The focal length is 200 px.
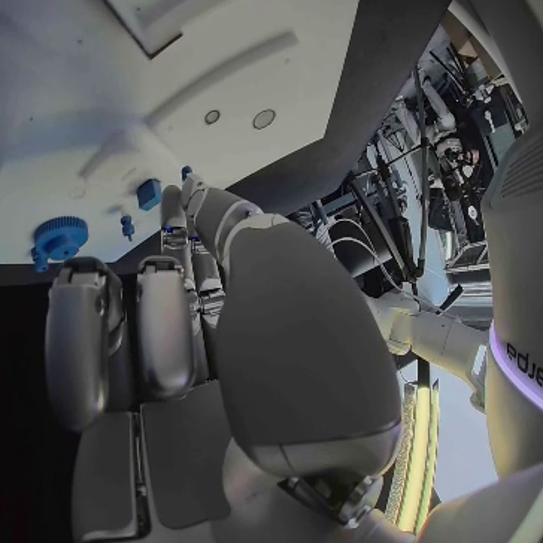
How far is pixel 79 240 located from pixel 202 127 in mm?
164

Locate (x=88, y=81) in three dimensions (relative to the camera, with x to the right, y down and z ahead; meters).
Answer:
(-0.093, -0.081, 0.057)

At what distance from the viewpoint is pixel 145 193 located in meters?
0.154

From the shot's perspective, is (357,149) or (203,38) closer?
(203,38)

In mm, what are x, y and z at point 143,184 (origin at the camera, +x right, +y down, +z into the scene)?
(-118, -65, 155)

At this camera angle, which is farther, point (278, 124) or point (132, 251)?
point (132, 251)

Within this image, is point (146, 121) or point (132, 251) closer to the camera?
point (146, 121)

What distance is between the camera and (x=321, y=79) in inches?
5.80

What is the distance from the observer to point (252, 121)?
15.7cm

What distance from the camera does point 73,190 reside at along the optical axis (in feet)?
0.358

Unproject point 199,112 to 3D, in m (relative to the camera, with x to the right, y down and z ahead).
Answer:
(-0.049, -0.091, 0.119)

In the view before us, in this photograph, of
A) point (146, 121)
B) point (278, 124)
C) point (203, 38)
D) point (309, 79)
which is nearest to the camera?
point (203, 38)

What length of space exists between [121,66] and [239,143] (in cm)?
12.5

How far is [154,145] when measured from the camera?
127 mm

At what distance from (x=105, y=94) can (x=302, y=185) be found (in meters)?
0.399

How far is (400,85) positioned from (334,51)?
152 mm

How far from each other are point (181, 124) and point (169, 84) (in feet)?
0.100

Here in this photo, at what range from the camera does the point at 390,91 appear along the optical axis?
202mm

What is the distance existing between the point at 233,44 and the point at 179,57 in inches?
1.28

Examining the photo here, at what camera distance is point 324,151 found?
1.012 feet

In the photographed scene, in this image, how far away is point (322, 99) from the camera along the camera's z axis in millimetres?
175

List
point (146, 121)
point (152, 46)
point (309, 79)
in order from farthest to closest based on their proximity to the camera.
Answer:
point (309, 79), point (146, 121), point (152, 46)

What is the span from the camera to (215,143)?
0.530 feet
